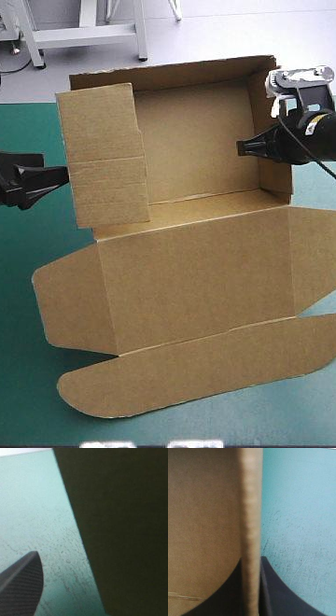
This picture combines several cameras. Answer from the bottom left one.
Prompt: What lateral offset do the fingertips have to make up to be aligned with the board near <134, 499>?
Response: right by 0.012 m

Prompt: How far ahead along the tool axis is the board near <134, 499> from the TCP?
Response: 0.017 m

